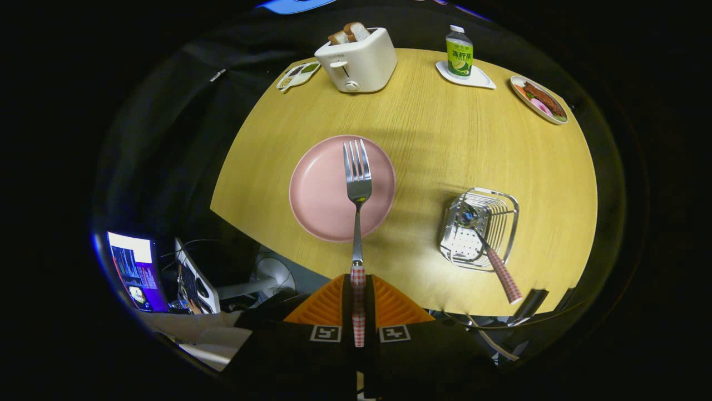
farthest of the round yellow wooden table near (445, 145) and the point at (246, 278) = the point at (246, 278)
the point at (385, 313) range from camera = 9cm
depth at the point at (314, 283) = 108cm
